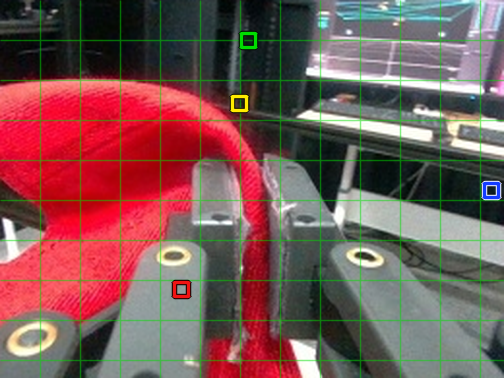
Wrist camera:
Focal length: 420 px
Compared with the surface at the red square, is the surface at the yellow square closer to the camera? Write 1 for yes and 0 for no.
0

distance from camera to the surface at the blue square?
about 198cm

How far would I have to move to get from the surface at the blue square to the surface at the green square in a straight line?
about 132cm

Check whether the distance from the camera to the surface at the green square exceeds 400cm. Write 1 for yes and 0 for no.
0

